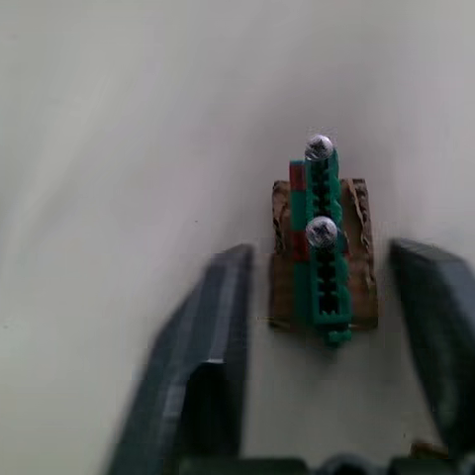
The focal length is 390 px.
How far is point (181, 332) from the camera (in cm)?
6.8
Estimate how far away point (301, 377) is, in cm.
9.1
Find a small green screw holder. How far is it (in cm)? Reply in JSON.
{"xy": [328, 305], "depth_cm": 8.4}
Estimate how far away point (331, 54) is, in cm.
11.8
